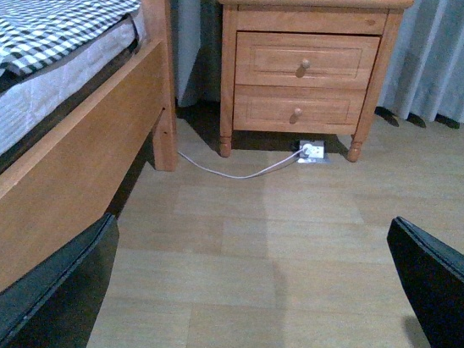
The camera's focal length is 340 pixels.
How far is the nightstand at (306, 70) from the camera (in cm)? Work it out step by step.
True size ≈ 44.0 cm
Edge pixels: (221, 67), (384, 73)
Size in pixels = √((384 - 221)² + (73 - 67)²) = 163 px
Depth = focal length · true size / size in pixels = 340 · 44.0 / 163 = 91.8 cm
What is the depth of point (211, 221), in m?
0.841
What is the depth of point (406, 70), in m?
1.242
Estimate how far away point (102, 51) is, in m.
0.541
